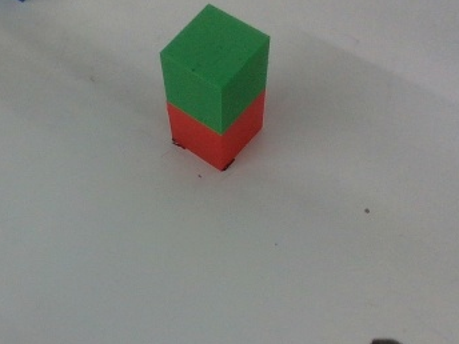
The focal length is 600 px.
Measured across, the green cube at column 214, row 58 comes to 7.1 centimeters.
